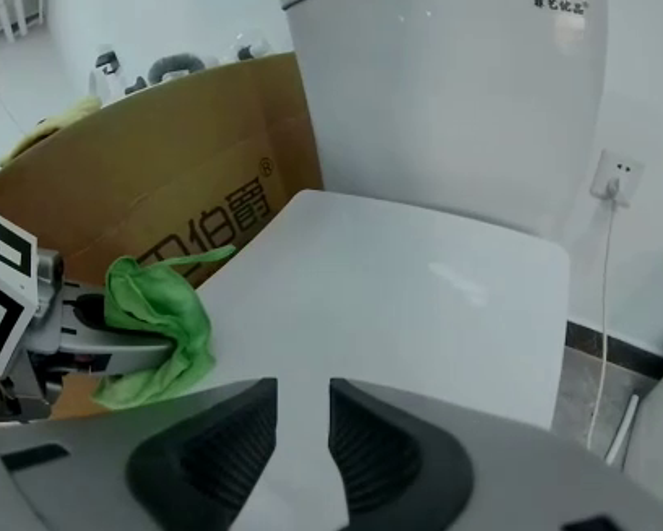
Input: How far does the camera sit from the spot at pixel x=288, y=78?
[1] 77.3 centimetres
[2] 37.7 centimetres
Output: 2
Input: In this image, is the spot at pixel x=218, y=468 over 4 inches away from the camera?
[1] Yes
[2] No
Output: 2
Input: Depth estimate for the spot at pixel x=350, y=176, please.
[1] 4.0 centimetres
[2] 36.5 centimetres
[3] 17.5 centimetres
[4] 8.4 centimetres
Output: 2
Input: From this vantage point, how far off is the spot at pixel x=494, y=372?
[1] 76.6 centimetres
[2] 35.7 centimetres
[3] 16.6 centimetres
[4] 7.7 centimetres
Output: 3
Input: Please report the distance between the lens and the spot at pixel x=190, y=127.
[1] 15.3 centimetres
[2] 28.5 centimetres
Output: 2
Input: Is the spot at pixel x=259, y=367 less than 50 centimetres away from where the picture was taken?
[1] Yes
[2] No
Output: 1
